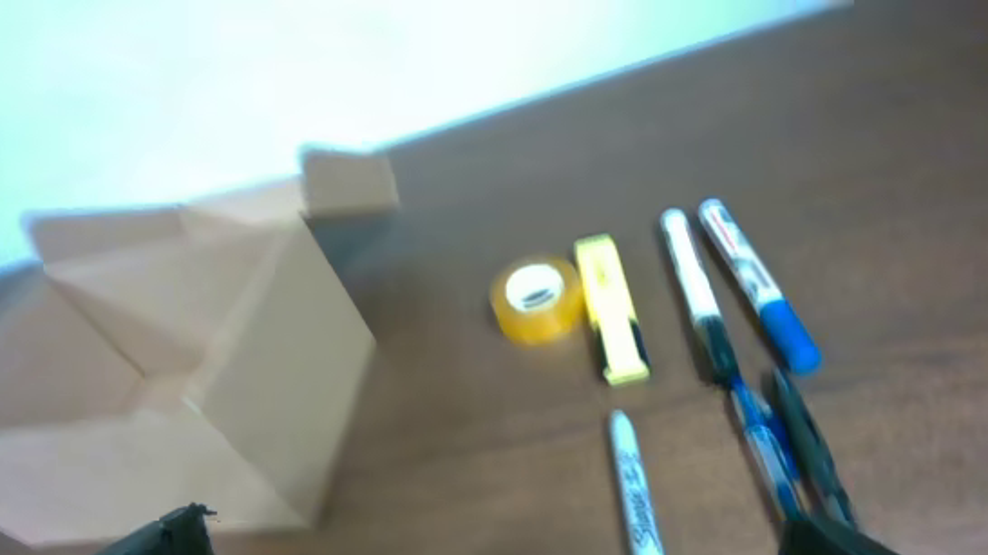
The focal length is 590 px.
1. Looking at this image, which object is farther from the gripper's fingertips: the dark pen seen at column 809, row 449 or the tape roll?
tape roll
2. To drag the blue pen seen at column 782, row 324 across to the dark pen seen at column 809, row 449, does it go up or down in the image?
down
3. in this photo, which way does the blue pen seen at column 782, row 324 have to slide to end up at the tape roll: right or left?
left
